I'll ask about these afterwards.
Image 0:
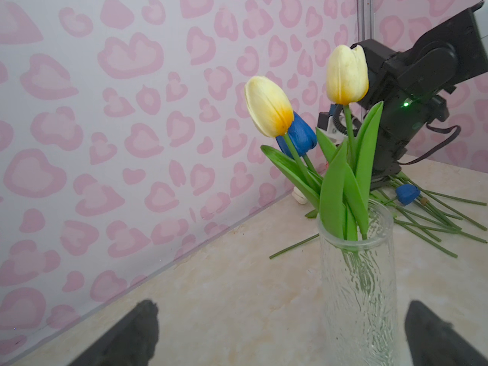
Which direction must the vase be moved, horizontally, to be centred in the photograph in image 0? left
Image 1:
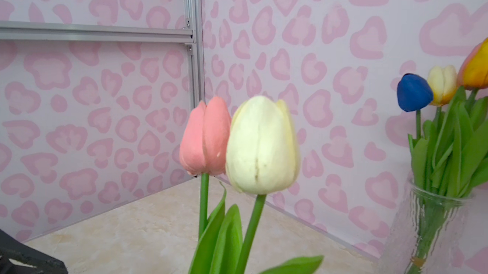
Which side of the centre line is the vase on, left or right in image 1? right
